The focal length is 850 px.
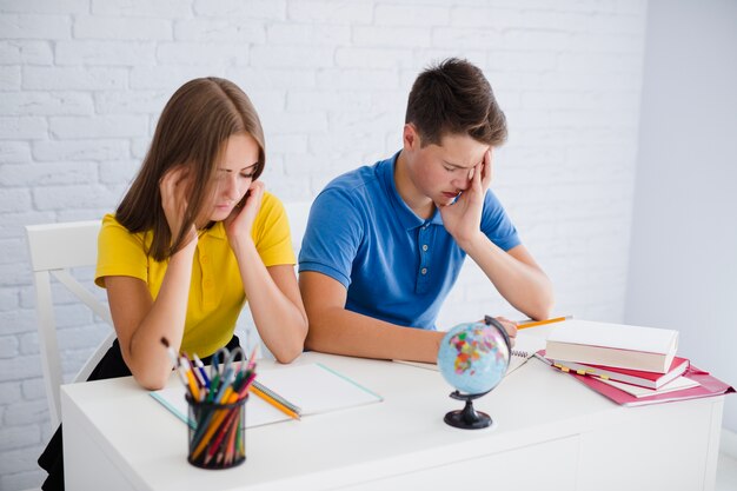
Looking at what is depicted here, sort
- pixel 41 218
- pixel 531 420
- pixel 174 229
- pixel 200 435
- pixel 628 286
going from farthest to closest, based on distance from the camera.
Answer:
pixel 628 286
pixel 41 218
pixel 174 229
pixel 531 420
pixel 200 435

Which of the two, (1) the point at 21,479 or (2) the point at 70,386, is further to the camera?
(1) the point at 21,479

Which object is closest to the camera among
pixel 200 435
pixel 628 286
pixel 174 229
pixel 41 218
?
pixel 200 435

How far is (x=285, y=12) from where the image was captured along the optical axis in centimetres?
251

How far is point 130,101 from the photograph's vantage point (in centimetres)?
232

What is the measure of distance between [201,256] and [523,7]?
5.84 ft

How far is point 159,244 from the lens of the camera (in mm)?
1543

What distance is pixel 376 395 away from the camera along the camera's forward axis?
52.7 inches

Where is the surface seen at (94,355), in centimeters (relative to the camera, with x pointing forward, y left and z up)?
(171, 55, -22)

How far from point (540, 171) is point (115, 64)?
1.57 meters

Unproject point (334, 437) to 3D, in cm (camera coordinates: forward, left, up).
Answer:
(117, 5, -26)

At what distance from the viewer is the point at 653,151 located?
323cm

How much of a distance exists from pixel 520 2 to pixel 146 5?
1.32 m

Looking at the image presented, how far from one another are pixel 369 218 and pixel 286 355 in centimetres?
39

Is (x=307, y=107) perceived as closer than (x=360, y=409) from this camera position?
No

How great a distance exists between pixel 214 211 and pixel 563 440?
28.5 inches

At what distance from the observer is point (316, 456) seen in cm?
110

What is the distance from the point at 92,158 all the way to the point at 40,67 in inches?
10.6

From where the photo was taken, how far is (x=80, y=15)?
7.26ft

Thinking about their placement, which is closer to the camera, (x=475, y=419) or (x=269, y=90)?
(x=475, y=419)

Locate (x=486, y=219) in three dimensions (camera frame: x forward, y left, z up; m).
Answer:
(1.94, -0.27, 0.06)

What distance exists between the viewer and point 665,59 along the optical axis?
3.14 m

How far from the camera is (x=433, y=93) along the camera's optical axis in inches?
68.5
